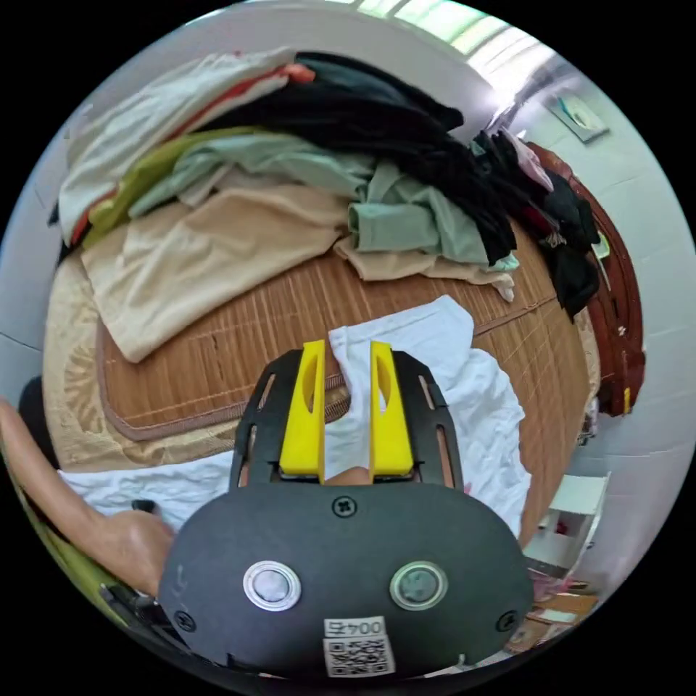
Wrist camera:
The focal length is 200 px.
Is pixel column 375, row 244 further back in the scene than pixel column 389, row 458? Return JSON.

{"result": true}

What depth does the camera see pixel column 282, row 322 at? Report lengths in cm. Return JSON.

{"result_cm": 23.5}

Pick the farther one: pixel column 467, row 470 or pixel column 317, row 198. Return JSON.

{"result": "pixel column 467, row 470"}

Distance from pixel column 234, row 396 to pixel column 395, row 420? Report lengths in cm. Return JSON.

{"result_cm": 20.1}

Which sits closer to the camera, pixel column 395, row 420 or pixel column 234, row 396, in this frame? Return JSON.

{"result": "pixel column 395, row 420"}

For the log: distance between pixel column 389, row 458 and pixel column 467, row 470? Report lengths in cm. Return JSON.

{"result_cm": 36.7}

